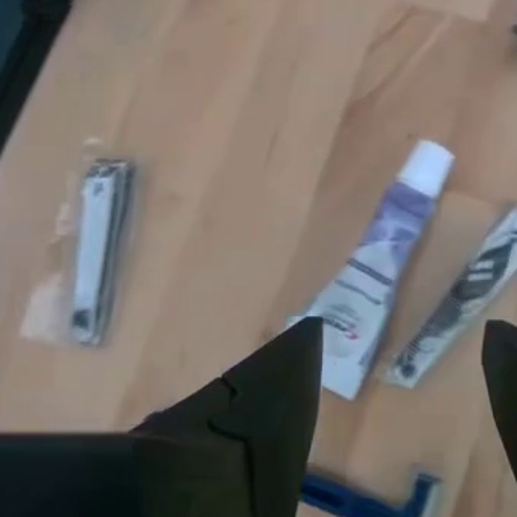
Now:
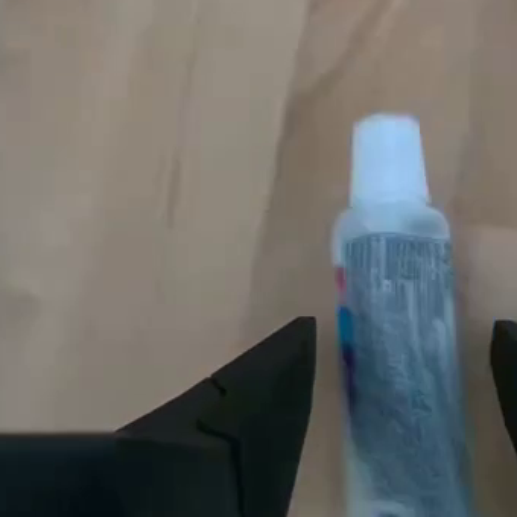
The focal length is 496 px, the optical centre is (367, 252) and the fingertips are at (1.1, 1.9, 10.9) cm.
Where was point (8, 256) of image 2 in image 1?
[168, 167]
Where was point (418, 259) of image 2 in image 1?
[421, 206]
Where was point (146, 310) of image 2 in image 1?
[246, 213]
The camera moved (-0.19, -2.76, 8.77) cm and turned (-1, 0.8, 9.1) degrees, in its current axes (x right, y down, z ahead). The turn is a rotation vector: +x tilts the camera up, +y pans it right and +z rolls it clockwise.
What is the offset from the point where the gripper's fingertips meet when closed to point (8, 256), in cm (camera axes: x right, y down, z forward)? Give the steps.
Match in image 1: (168, 167)
Lens distortion: small
With the camera's turn undone = (168, 167) rotated by (1, -0.8, -9.1) degrees = (148, 191)
Shift in x = 148 - 8 = 140 px
Pixels from centre = 148 - 367 = -219 px
Depth = (focal length · move right - pixels from centre · move ahead) / shift = (496 · (-0.19) - (-219) · 8.77) / 140 = (-94.24 - (-1920.63)) / 140 = 1826.39 / 140 = 13.0 cm
Right of the camera = (x - centre x) · depth / focal length = (8 - 367) · 13.0 / 496 = -9.4 cm
Down from the camera = (y - centre y) · depth / focal length = (256 - 252) · 13.0 / 496 = 0.1 cm
Offset = (right, down, depth) - fingertips = (-9.4, 0.1, 13.0) - (1.1, 1.9, 10.9) = (-10.5, -1.8, 2.1) cm
Between the fingers? no
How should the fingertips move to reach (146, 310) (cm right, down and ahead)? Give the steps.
Match in image 1: (246, 213)
Lens distortion: small
With the camera's turn undone = (246, 213) rotated by (1, -0.8, -9.1) degrees = (233, 224)
Shift in x = 233 - 146 = 87 px
Pixels from centre = 233 - 367 = -134 px
Depth = (focal length · move right - pixels from centre · move ahead) / shift = (496 · (-0.19) - (-134) · 8.77) / 87 = (-94.24 - (-1175.18)) / 87 = 1080.94 / 87 = 12.4 cm
Right of the camera = (x - centre x) · depth / focal length = (146 - 367) · 12.4 / 496 = -5.5 cm
Down from the camera = (y - centre y) · depth / focal length = (310 - 252) · 12.4 / 496 = 1.5 cm
Offset = (right, down, depth) - fingertips = (-5.5, 1.5, 12.4) - (1.1, 1.9, 10.9) = (-6.6, -0.4, 1.5) cm
Between the fingers? no
